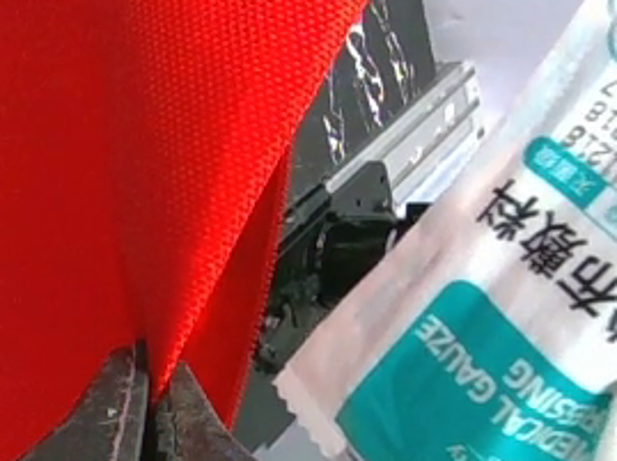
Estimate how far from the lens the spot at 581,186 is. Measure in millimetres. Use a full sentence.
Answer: In camera coordinates, the spot at 581,186 has a depth of 119 mm.
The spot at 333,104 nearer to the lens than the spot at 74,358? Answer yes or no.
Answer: No.
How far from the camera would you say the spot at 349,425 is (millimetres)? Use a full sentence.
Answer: Seen from the camera, the spot at 349,425 lies at a depth of 137 mm.
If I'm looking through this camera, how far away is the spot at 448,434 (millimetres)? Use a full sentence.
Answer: The image puts the spot at 448,434 at a depth of 126 mm.
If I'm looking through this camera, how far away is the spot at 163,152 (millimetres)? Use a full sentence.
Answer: Looking through the camera, the spot at 163,152 is about 131 mm away.
